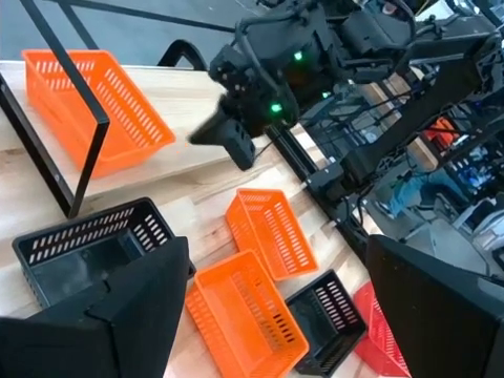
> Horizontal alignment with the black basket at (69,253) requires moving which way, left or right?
left
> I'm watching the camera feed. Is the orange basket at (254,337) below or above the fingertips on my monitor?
below
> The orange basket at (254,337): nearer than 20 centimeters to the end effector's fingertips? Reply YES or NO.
NO
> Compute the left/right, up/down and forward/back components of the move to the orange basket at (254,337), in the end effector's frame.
left 1 millimeter; down 293 millimeters; forward 275 millimeters
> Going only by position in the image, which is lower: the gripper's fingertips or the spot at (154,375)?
the spot at (154,375)
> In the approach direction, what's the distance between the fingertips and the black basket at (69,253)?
228 millimeters
